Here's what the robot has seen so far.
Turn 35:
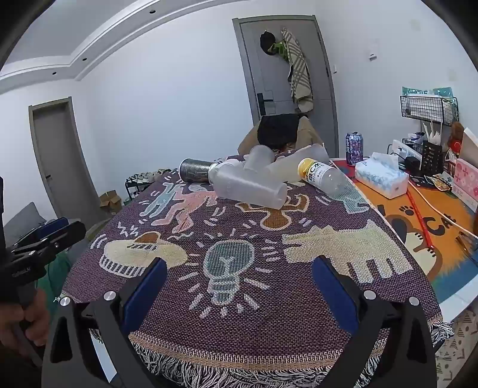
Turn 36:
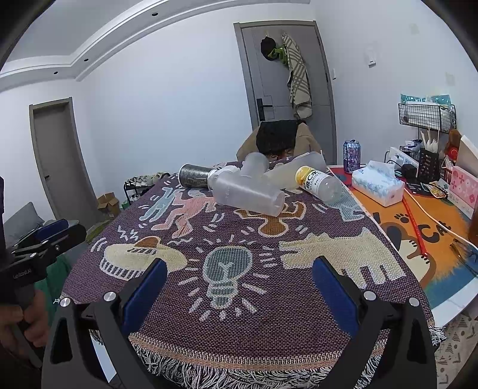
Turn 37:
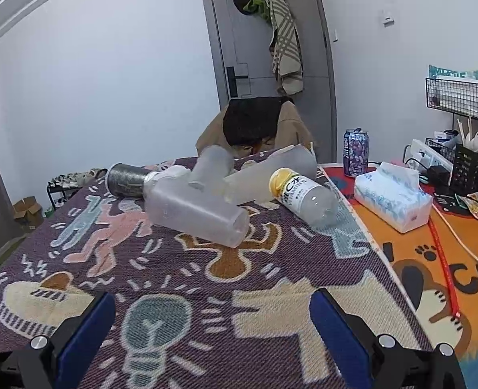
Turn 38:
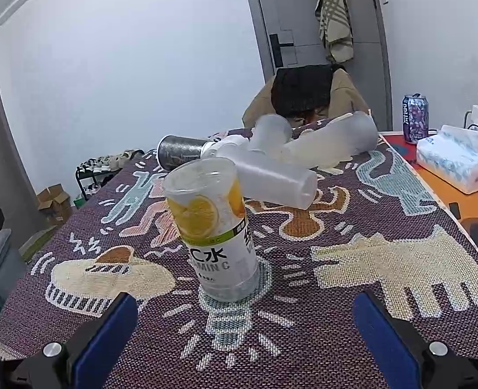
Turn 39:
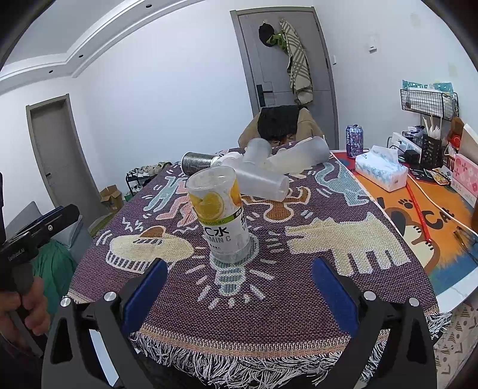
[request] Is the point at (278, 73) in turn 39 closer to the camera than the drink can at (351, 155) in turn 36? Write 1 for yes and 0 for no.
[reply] 0
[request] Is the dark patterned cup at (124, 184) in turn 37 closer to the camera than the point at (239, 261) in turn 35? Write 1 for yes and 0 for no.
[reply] 0
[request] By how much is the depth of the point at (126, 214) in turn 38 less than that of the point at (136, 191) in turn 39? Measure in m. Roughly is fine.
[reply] 1.57m
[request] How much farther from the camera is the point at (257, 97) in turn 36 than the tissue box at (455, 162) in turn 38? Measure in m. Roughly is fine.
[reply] 1.28m
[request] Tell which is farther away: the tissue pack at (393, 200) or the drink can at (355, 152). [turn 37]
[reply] the drink can
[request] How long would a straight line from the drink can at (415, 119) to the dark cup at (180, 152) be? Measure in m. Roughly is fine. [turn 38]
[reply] 0.54m
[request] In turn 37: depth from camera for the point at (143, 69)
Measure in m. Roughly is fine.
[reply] 1.62m
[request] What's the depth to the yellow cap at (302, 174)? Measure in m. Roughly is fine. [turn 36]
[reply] 0.45m
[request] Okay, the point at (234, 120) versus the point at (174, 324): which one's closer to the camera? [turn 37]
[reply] the point at (174, 324)
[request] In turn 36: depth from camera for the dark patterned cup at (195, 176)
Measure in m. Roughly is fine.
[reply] 0.59m
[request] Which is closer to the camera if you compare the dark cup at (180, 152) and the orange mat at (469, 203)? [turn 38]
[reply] the orange mat
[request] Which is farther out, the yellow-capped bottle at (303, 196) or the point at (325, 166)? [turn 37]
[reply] the point at (325, 166)
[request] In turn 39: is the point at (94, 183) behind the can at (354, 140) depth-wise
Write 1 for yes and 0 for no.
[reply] 1
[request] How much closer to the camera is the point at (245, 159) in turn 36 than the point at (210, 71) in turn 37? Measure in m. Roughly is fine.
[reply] 1.05m
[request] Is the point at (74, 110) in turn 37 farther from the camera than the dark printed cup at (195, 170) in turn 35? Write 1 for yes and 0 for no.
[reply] 1
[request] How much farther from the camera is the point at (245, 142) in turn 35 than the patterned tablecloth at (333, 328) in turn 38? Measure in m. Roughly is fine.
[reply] 1.00m
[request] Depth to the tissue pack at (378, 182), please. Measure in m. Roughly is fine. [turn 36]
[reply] 0.35m
